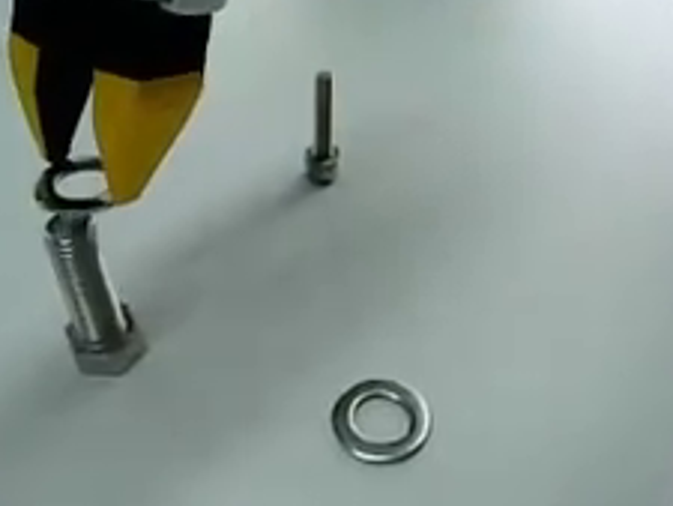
**Would a ruler show the small steel washer at (x=378, y=450) as wider than 2 centimetres?**
yep

**How much distance separates the camera from the small steel washer at (x=378, y=450)? Round it.**
22 centimetres

